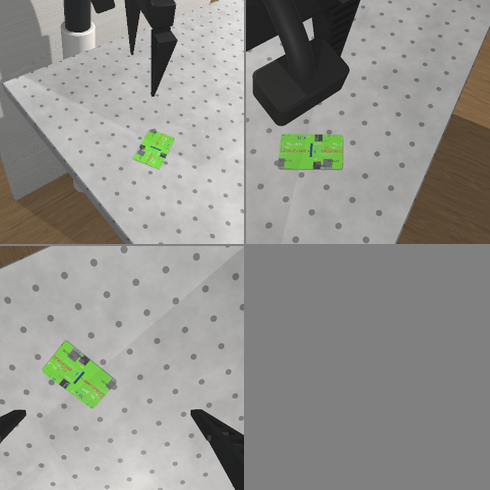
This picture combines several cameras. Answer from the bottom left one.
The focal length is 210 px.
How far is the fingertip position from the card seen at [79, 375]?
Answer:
15.6 centimetres.
